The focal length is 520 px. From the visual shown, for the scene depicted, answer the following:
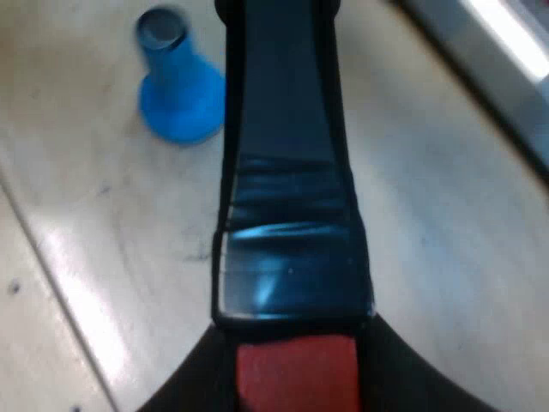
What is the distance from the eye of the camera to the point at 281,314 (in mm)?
83

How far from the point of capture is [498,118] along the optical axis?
30.4cm

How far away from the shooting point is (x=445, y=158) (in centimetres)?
29.7

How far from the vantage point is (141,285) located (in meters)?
0.28

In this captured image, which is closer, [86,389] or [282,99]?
[282,99]

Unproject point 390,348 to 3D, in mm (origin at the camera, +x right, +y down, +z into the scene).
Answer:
(17, 21, 84)

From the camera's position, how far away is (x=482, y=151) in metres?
0.30

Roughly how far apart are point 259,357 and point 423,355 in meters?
0.20

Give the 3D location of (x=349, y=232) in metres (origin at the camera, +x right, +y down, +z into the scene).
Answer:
(0.011, 0.003, 0.087)

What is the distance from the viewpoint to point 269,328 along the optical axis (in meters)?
0.08

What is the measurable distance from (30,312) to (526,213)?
0.27m

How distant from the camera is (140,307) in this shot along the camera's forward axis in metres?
0.27

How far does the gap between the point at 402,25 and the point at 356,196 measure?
11.6cm

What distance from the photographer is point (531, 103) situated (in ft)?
0.86

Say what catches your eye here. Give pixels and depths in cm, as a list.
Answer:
- wooden tabletop [86,258]: 28.2 cm

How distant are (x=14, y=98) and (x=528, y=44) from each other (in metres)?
0.28

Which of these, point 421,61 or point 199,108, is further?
point 421,61

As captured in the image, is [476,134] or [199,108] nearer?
[199,108]
